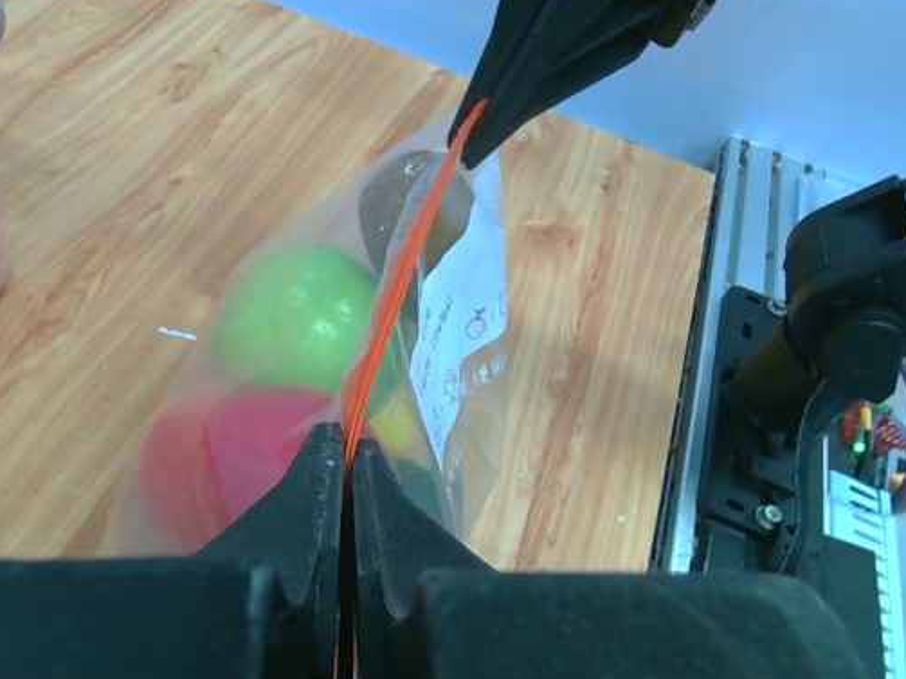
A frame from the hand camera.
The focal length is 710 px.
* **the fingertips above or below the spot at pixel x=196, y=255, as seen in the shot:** below
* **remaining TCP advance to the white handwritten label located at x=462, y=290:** 8 centimetres
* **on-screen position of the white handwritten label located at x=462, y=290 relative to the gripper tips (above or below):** above
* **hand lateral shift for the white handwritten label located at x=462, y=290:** right 3 centimetres
